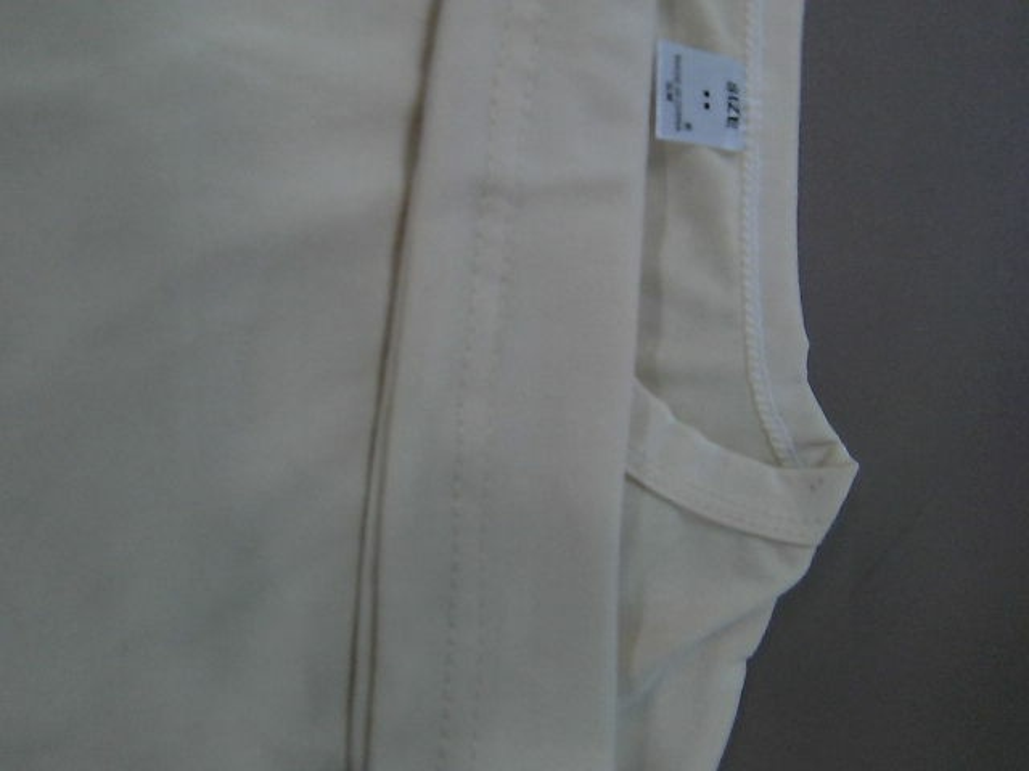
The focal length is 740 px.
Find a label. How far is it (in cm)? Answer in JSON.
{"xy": [698, 84], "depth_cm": 16.0}
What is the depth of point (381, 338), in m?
0.134
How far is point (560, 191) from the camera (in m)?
0.144
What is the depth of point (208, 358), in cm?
12.2
